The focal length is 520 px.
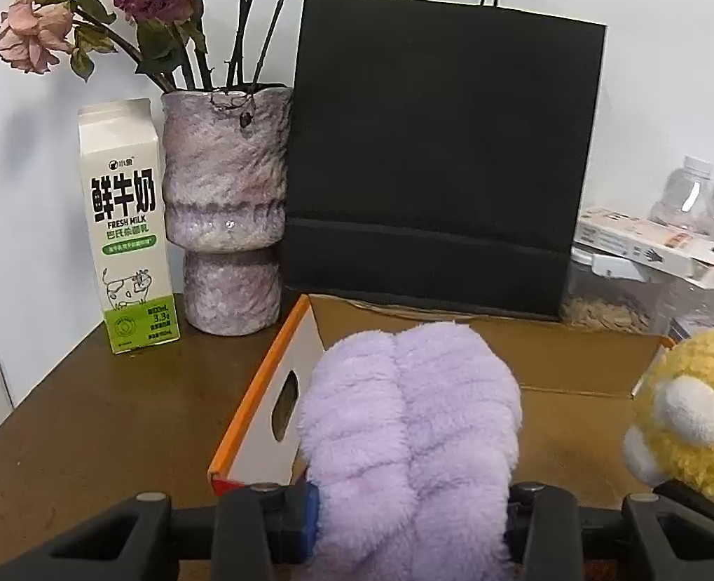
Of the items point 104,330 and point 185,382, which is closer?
point 185,382

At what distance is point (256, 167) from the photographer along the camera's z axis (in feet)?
1.471

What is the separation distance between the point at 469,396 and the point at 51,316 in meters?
0.748

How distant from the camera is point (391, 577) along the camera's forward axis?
0.093 meters

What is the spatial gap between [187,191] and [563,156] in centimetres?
32.3

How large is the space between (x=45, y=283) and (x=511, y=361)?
63.6 cm

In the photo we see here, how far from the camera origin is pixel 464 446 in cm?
10.6

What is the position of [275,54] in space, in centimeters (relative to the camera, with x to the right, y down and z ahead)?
(-8.9, -25.0, 51.2)

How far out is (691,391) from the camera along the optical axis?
0.126m

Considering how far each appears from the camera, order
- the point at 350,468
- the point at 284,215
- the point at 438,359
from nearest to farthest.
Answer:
the point at 350,468 → the point at 438,359 → the point at 284,215

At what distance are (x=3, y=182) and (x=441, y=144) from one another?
1.985 ft

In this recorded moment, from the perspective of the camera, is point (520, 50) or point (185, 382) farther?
point (185, 382)

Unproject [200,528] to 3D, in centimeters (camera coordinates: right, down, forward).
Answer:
(-3.1, 4.5, 9.1)

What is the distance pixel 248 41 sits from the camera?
50.3cm

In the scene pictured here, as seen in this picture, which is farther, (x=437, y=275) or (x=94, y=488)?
(x=437, y=275)

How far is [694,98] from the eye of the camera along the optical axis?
45.3 centimetres

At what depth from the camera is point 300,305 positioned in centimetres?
42.3

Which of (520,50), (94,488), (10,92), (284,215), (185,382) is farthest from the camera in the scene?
(10,92)

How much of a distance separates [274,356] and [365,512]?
0.258 m

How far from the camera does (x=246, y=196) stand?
449mm

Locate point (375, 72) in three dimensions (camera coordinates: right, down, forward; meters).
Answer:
(0.012, -0.179, 0.406)

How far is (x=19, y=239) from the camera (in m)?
0.644

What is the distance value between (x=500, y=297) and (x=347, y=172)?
0.173m
